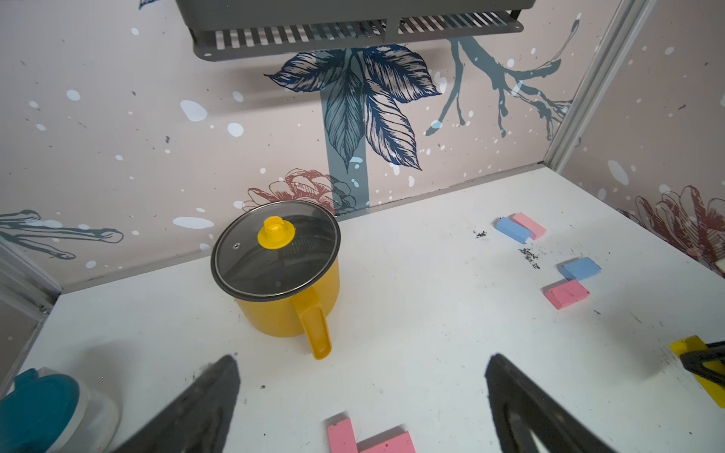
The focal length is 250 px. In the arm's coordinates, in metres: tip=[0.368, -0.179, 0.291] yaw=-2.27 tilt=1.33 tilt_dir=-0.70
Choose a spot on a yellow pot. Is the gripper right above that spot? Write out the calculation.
Yellow pot: pixel (290, 305)
Going straight down, the gripper lands: below the picture
Error right in the picture ≈ -0.087 m
Error up in the picture ≈ 0.133 m
Picture right, in the arm's axes = (cos(yaw), sin(yaw)) = (cos(-2.27), sin(-2.27)) = (-0.644, -0.765)
Picture up, in the arm's axes = (-sin(yaw), cos(yaw)) = (0.765, -0.644)
Move = error right · picture right + error up · picture up = -0.087 · (-0.644, -0.765) + 0.133 · (0.765, -0.644) = (0.158, -0.019) m
Goal = tip + move = (0.368, -0.179) + (0.158, -0.019) = (0.526, -0.198) m
Length of the move = √(0.158² + (-0.019)²) = 0.159 m
Lined up (within 0.02 m)? 0.159 ≥ 0.02, so no
